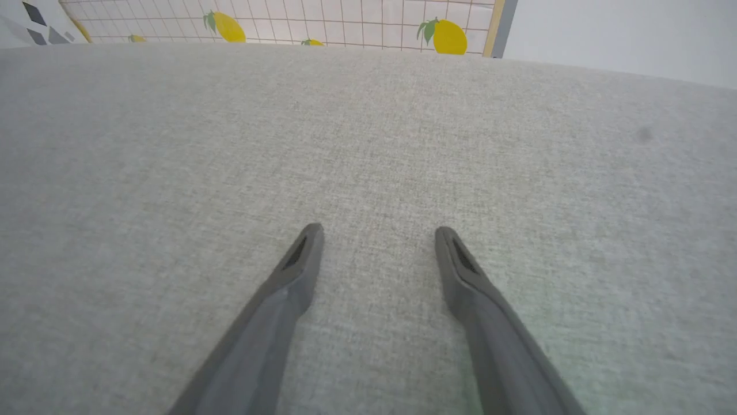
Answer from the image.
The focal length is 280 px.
* **measured depth of the surface at column 573, row 167:** 0.132 meters
* **Distance (the surface at column 466, row 125, the surface at column 274, row 279):** 0.127 meters
* **the surface at column 466, row 125 distance to camera:** 0.155 meters
* **distance camera to the surface at column 589, row 267:** 0.098 meters
* **dist the surface at column 235, row 304 to the surface at column 334, row 344:** 0.035 meters
* **the surface at column 235, row 304/the surface at column 329, row 125 farther from lens:** the surface at column 329, row 125
